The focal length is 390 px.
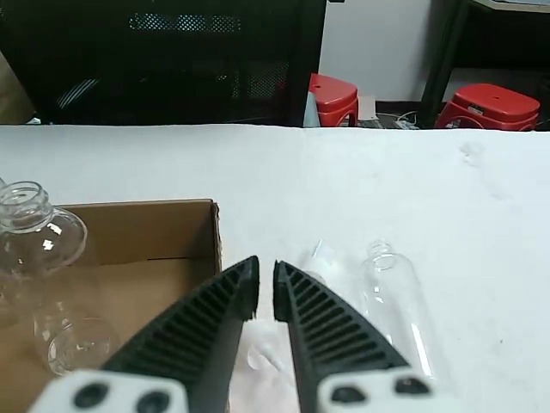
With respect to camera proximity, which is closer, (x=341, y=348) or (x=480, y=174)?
(x=341, y=348)

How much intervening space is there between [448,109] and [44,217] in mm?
1591

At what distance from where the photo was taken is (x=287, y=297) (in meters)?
0.12

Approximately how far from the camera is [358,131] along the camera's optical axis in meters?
0.47

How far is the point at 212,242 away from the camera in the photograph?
0.899 feet

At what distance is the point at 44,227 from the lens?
16.2 centimetres

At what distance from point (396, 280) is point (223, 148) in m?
0.23

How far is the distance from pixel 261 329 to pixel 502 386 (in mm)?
145

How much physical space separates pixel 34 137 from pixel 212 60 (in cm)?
24.9

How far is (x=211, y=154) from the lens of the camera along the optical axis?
0.40 m

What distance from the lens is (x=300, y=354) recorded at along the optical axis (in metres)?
0.09

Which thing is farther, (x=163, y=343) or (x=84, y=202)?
(x=84, y=202)

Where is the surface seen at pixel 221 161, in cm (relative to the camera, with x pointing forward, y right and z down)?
(39.6, -6.4, -4.7)

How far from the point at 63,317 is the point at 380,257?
0.686 feet

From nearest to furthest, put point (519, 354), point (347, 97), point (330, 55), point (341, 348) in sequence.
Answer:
point (341, 348) < point (519, 354) < point (347, 97) < point (330, 55)

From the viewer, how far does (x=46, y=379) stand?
208 millimetres

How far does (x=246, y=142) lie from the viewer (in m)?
0.43

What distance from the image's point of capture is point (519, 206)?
36.9 cm

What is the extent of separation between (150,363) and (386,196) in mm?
311

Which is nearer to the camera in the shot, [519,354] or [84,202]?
[519,354]

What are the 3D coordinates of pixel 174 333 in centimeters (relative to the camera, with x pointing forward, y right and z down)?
(9.7, -2.7, 3.1)

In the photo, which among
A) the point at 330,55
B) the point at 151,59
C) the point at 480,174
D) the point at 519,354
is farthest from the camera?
the point at 330,55

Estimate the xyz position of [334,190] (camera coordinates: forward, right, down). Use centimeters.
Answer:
(36.9, 4.9, -1.6)
